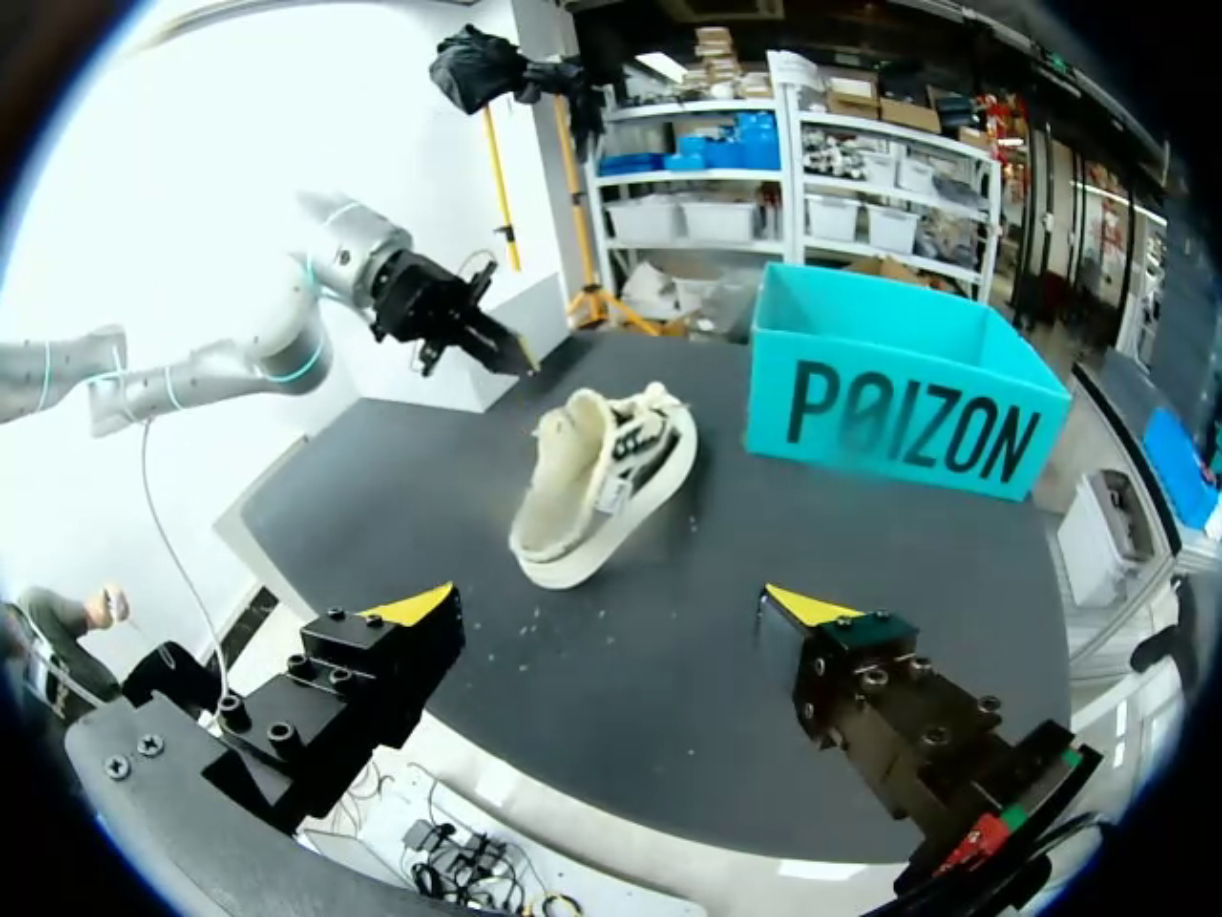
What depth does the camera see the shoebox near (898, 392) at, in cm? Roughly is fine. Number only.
33
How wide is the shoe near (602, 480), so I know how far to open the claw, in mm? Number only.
143
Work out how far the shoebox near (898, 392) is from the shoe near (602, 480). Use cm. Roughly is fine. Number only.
30
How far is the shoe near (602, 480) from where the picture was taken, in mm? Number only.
342
